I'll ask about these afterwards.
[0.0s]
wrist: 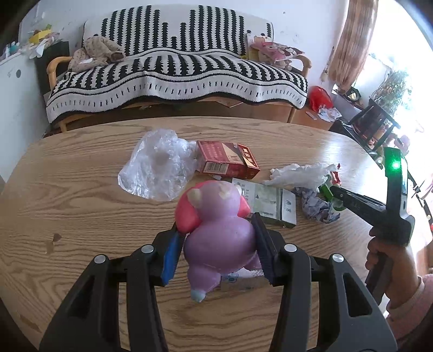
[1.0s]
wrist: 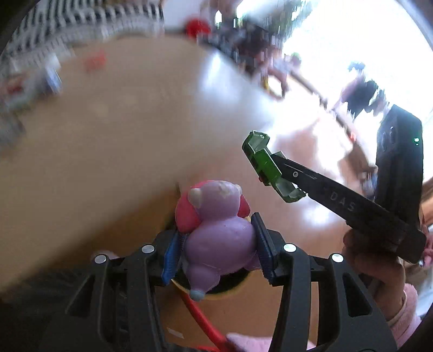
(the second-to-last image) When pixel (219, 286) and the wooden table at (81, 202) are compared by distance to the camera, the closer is pixel (219, 286).
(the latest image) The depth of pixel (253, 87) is thirty-nine centimetres.
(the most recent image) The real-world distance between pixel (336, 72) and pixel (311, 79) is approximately fifty-seven centimetres.
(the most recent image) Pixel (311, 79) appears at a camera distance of two hundred forty-six centimetres.
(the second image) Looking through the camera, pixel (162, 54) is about thirty-one centimetres away.
